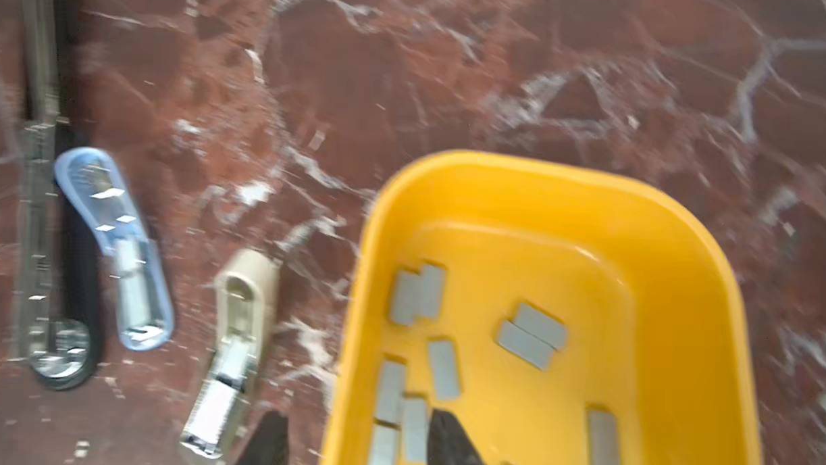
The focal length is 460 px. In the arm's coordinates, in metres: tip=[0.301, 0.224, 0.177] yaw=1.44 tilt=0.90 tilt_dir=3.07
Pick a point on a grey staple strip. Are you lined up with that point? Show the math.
Grey staple strip: pixel (515, 340)
Spot straight below the gripper: (369, 411)
Offset right in the image ≈ 0.080 m
Offset up in the image ≈ 0.032 m
Image right, in the arm's axes = (cos(yaw), sin(yaw)) = (cos(1.44), sin(1.44)) = (0.130, 0.991)
Image up, in the arm's axes = (-sin(yaw), cos(yaw)) = (-0.991, 0.130)
Move = offset right × image right + offset up × image up = 0.080 × (0.130, 0.991) + 0.032 × (-0.991, 0.130) = (-0.021, 0.083) m
Goal = tip + move = (0.301, 0.224) + (-0.021, 0.083) = (0.280, 0.307) m
Length of the move = √((-0.021)² + 0.083²) = 0.086 m
Lined up (within 0.02 m)? 0.086 ≥ 0.02, so no
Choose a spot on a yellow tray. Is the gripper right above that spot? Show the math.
Yellow tray: pixel (569, 239)
Spot straight below the gripper: (369, 411)
Offset right in the image ≈ 0.118 m
Offset up in the image ≈ 0.083 m
Image right, in the arm's axes = (cos(yaw), sin(yaw)) = (cos(1.44), sin(1.44)) = (0.130, 0.991)
Image up, in the arm's axes = (-sin(yaw), cos(yaw)) = (-0.991, 0.130)
Move = offset right × image right + offset up × image up = 0.118 × (0.130, 0.991) + 0.083 × (-0.991, 0.130) = (-0.067, 0.128) m
Goal = tip + move = (0.301, 0.224) + (-0.067, 0.128) = (0.234, 0.352) m
Length of the move = √((-0.067)² + 0.128²) = 0.144 m
Lined up (within 0.02 m)? 0.144 ≥ 0.02, so no
